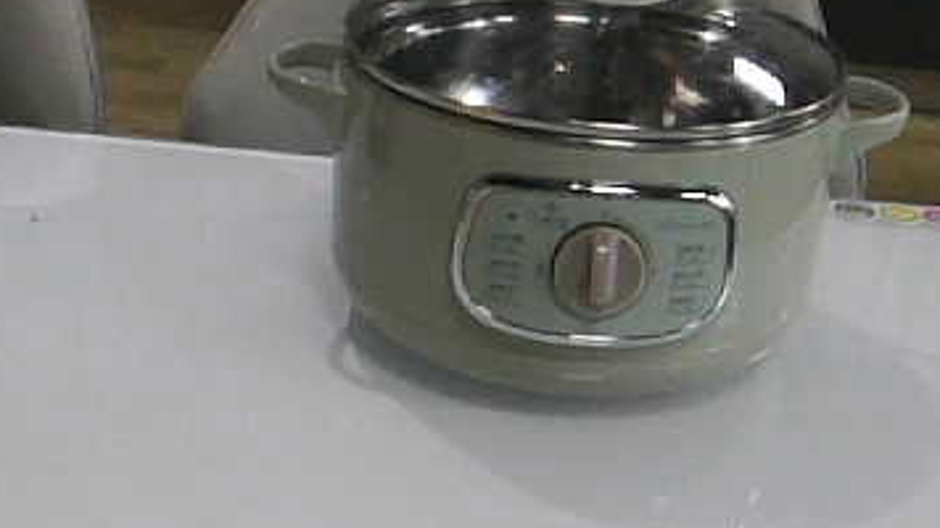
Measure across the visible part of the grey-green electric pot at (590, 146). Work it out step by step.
Actual span ~ 25.1 cm
Edge pixels: (345, 24), (799, 306)
Span in the image = sqrt((799 - 345)**2 + (306 - 24)**2) = 534 px
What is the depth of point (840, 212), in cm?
82.9
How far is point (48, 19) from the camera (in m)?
0.881
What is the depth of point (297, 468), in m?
0.558
